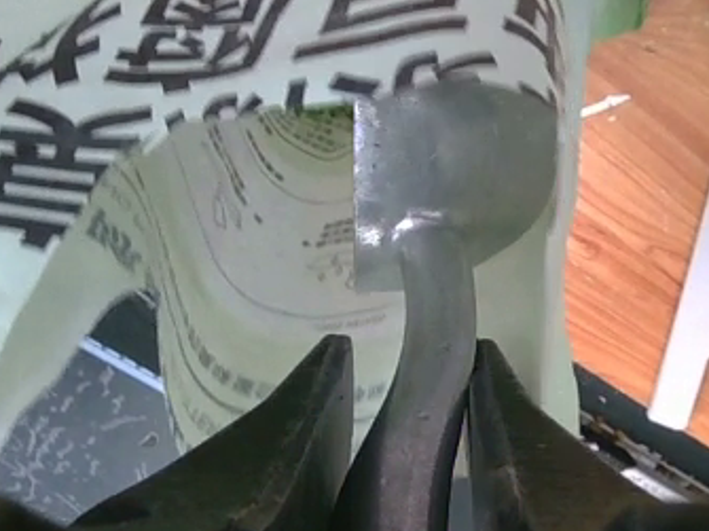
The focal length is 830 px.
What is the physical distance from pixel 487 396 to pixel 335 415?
0.023 metres

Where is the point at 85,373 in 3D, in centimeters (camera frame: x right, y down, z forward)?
(-15.1, 6.1, 48.8)

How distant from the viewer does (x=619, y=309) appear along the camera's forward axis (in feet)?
1.265

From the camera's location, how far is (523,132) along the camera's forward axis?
5.55 inches

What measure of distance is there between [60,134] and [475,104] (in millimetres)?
64

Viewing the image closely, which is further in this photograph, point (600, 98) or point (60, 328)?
point (600, 98)

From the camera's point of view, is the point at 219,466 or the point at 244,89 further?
the point at 244,89

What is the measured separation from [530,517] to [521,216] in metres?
0.084

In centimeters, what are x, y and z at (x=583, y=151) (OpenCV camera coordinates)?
(9.8, -4.9, 34.4)

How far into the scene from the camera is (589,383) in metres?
0.418

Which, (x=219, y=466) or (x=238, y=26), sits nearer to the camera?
(x=219, y=466)

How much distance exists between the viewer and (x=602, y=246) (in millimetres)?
368

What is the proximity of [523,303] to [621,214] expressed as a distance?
0.742 feet

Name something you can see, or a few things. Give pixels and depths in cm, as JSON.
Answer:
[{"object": "scoop", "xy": [439, 185], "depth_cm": 14.0}]

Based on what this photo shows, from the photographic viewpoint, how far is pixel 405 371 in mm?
124

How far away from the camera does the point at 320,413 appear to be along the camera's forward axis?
10.9 cm

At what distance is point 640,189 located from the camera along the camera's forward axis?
348 mm

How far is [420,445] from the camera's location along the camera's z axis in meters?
0.112
